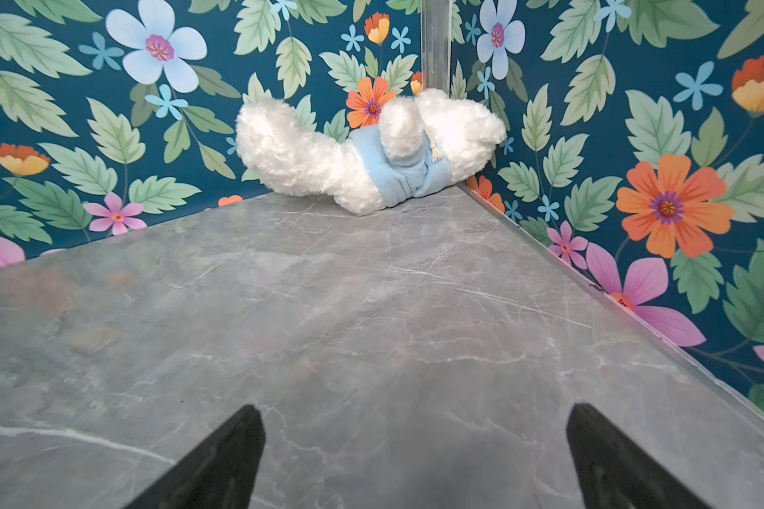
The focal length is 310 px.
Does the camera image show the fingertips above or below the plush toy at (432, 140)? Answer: Below.
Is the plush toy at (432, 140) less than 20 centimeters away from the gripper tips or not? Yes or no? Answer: No.
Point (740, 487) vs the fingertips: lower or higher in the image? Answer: Lower.
